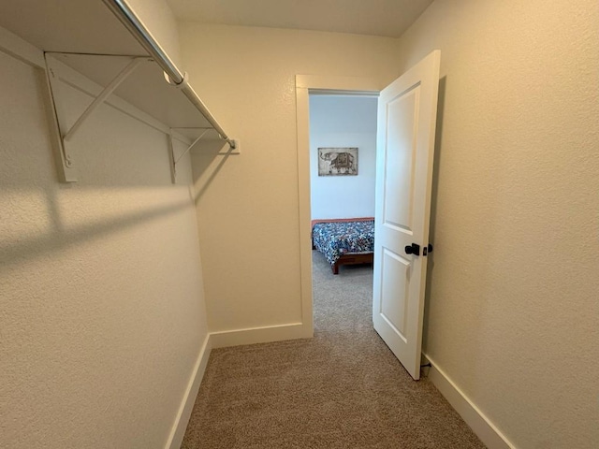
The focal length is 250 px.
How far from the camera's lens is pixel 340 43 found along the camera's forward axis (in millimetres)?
1773

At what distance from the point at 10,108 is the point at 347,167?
4.85 m

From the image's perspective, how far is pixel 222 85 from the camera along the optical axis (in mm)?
1696

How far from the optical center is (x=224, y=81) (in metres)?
1.70

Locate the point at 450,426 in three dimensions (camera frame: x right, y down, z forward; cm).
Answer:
(82, 109, 134)

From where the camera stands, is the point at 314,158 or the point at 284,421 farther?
the point at 314,158

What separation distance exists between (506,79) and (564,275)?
83cm

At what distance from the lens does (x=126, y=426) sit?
858 millimetres

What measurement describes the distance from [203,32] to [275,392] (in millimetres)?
2403

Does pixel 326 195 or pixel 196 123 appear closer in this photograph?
pixel 196 123

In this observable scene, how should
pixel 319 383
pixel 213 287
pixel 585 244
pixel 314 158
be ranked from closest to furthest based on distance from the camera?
pixel 585 244
pixel 319 383
pixel 213 287
pixel 314 158

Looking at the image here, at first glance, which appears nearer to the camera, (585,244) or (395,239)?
(585,244)

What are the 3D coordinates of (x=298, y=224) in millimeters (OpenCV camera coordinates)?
(-11, -4, 1934)

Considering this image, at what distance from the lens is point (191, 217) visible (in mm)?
1737

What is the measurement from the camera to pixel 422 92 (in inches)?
54.4

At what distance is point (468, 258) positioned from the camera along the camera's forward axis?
4.28 feet

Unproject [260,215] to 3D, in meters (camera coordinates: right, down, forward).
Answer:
(-0.30, -0.07, 1.89)

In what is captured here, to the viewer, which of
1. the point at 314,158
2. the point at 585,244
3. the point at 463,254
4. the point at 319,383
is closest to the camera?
the point at 585,244

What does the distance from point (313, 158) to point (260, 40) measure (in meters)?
3.21

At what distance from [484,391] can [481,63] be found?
1.62m

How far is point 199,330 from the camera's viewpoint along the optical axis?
1783 millimetres

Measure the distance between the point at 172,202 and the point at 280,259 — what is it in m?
0.90

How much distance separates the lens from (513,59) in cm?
103
